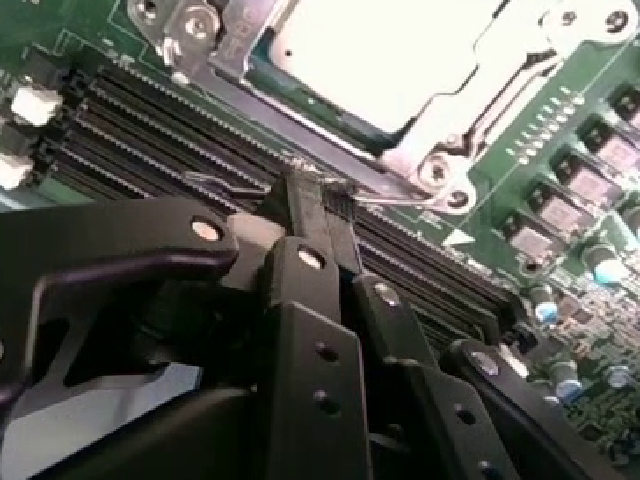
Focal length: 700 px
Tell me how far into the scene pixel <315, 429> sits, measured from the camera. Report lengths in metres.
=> The camera is 0.078 m from pixel <315, 429>.
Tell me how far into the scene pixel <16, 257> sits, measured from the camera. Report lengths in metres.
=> The camera is 0.083 m from pixel <16, 257>.
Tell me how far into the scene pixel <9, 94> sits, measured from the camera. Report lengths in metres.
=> The camera is 0.174 m from pixel <9, 94>.
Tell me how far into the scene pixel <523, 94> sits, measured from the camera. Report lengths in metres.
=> The camera is 0.171 m from pixel <523, 94>.
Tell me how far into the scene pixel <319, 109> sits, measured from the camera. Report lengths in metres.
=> The camera is 0.177 m from pixel <319, 109>.
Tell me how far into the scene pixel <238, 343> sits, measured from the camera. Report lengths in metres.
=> The camera is 0.111 m from pixel <238, 343>.
